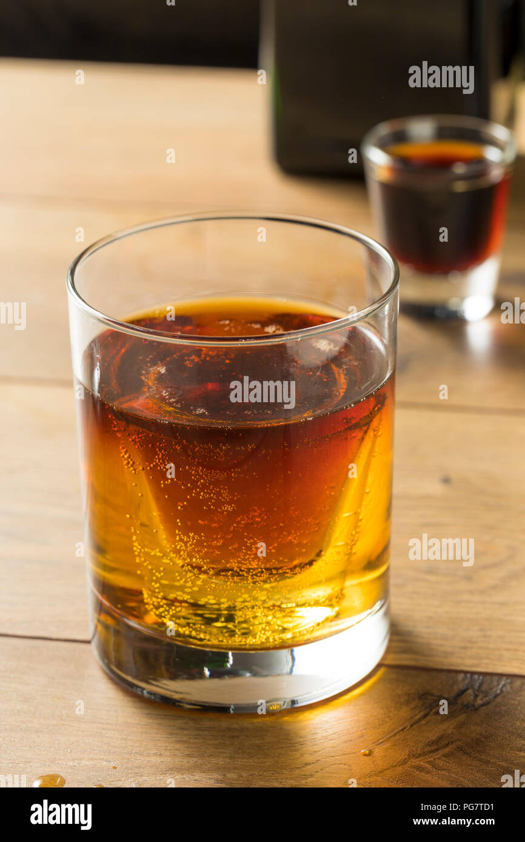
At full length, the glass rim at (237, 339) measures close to 3 inches.
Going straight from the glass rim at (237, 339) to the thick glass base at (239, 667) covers 3 inches.
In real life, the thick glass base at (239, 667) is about 3 inches long.
